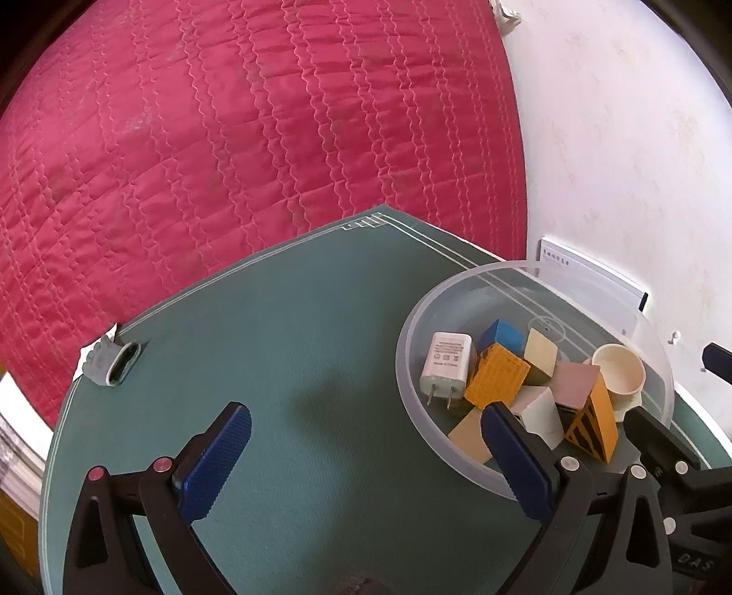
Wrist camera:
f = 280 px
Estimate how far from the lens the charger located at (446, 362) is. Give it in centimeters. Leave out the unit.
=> 17.8
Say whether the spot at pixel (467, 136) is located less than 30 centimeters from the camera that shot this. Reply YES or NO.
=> NO
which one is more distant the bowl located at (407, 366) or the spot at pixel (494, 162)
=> spot at pixel (494, 162)
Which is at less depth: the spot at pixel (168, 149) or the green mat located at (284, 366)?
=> green mat located at (284, 366)
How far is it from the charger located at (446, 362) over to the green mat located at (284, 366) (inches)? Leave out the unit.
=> 6.1
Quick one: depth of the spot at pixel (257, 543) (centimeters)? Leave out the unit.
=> 13.3
